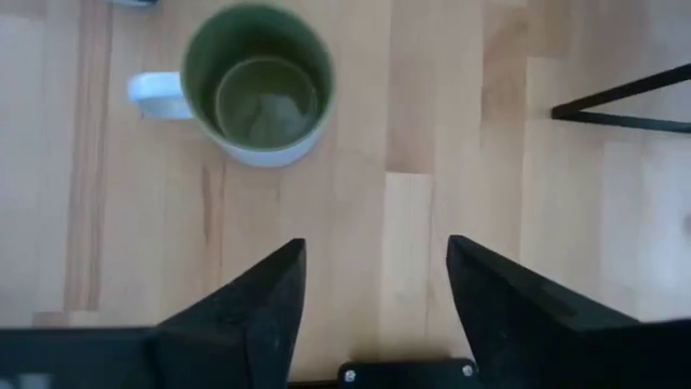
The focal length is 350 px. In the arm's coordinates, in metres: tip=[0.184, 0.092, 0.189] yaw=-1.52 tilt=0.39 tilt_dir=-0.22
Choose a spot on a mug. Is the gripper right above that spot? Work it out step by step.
Mug: pixel (253, 86)
Spot straight below the gripper: (330, 219)
Error right in the picture ≈ -0.066 m
Error up in the picture ≈ 0.113 m
Picture right, in the arm's axes = (cos(yaw), sin(yaw)) = (cos(-1.52), sin(-1.52)) = (0.051, -0.999)
Picture up, in the arm's axes = (-sin(yaw), cos(yaw)) = (0.999, 0.051)
Move = error right * picture right + error up * picture up = -0.066 * (0.051, -0.999) + 0.113 * (0.999, 0.051) = (0.110, 0.072) m
Target = tip + move = (0.184, 0.092) + (0.110, 0.072) = (0.294, 0.164) m
Length of the move = sqrt(0.110^2 + 0.072^2) = 0.131 m
Lined up (within 0.02 m)? 0.131 >= 0.02, so no
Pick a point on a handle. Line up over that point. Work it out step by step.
Handle: pixel (154, 88)
Spot straight below the gripper: (330, 219)
Error right in the picture ≈ -0.115 m
Error up in the picture ≈ 0.086 m
Picture right, in the arm's axes = (cos(yaw), sin(yaw)) = (cos(-1.52), sin(-1.52)) = (0.051, -0.999)
Picture up, in the arm's axes = (-sin(yaw), cos(yaw)) = (0.999, 0.051)
Move = error right * picture right + error up * picture up = -0.115 * (0.051, -0.999) + 0.086 * (0.999, 0.051) = (0.080, 0.119) m
Target = tip + move = (0.184, 0.092) + (0.080, 0.119) = (0.264, 0.211) m
Length of the move = sqrt(0.080^2 + 0.119^2) = 0.143 m
Lined up already (within 0.02 m)? 0.143 >= 0.02, so no
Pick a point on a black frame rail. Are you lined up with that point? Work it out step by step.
Black frame rail: pixel (567, 112)
Spot straight below the gripper: (330, 219)
Error right in the picture ≈ 0.229 m
Error up in the picture ≈ 0.101 m
Picture right, in the arm's axes = (cos(yaw), sin(yaw)) = (cos(-1.52), sin(-1.52)) = (0.051, -0.999)
Picture up, in the arm's axes = (-sin(yaw), cos(yaw)) = (0.999, 0.051)
Move = error right * picture right + error up * picture up = 0.229 * (0.051, -0.999) + 0.101 * (0.999, 0.051) = (0.113, -0.224) m
Target = tip + move = (0.184, 0.092) + (0.113, -0.224) = (0.297, -0.132) m
Length of the move = sqrt(0.113^2 + (-0.224)^2) = 0.251 m
Lined up (within 0.02 m)? 0.251 >= 0.02, so no
